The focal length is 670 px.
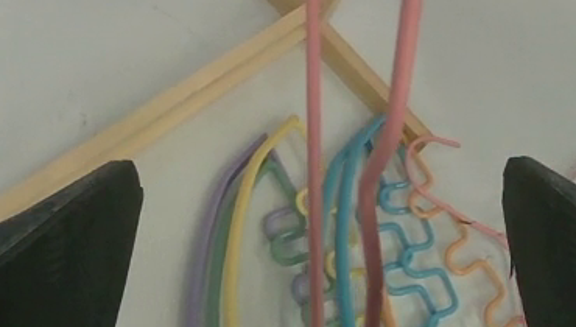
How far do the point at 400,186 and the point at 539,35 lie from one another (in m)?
0.233

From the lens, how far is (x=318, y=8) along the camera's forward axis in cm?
49.7

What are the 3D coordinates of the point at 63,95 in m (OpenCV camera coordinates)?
(-0.157, -0.048, 0.478)

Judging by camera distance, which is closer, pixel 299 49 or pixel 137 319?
pixel 137 319

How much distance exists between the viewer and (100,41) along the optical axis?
0.501 meters

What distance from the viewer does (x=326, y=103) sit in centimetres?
52.8

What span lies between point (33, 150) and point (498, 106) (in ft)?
1.212

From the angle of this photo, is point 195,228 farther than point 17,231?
Yes

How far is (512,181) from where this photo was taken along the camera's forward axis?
13.9 cm

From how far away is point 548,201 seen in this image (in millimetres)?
118

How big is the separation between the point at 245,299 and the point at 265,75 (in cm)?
17.3

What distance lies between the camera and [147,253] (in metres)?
0.451

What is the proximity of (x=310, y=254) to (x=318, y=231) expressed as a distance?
0.019 metres

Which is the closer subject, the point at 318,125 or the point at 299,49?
the point at 318,125

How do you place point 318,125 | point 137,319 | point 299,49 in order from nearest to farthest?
point 137,319 < point 318,125 < point 299,49

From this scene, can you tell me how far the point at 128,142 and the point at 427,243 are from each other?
223 millimetres

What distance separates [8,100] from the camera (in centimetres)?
46.7

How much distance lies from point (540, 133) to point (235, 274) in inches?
11.85

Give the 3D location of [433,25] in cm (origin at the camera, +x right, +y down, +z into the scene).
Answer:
(13.1, -12.4, 58.9)

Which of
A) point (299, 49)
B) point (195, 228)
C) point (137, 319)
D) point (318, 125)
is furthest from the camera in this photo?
point (299, 49)

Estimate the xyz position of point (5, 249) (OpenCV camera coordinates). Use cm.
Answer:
(-3.9, 1.2, 9.8)

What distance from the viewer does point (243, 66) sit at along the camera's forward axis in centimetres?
50.4

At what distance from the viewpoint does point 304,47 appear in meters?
0.543
